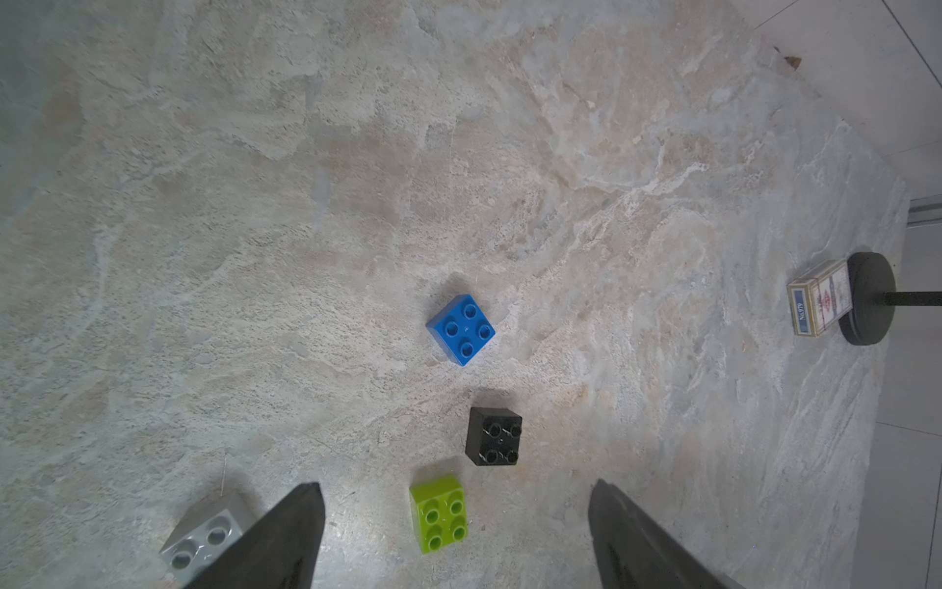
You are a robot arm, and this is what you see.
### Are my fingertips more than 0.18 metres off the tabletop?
no

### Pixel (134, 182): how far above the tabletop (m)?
Its height is 0.000 metres.

